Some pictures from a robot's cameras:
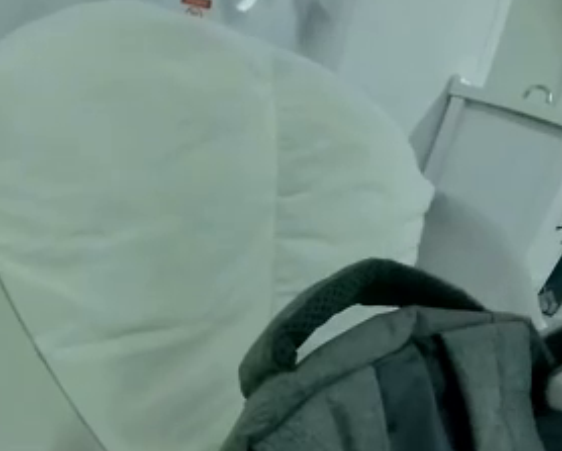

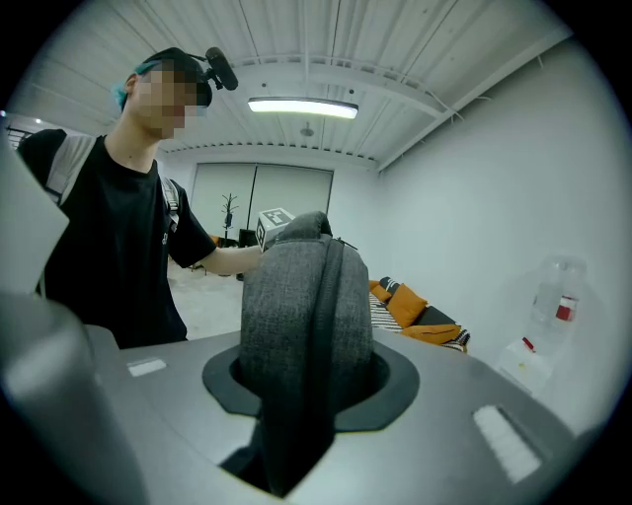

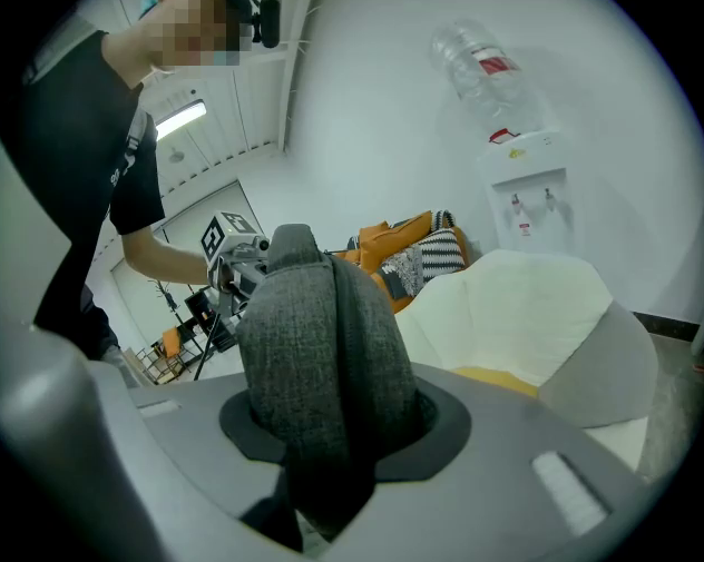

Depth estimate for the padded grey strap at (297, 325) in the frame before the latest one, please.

roughly 63 millimetres

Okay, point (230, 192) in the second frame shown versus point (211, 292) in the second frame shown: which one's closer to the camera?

point (211, 292) in the second frame shown

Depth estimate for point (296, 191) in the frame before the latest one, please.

roughly 3111 millimetres

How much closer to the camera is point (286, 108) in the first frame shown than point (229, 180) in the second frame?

2783 millimetres

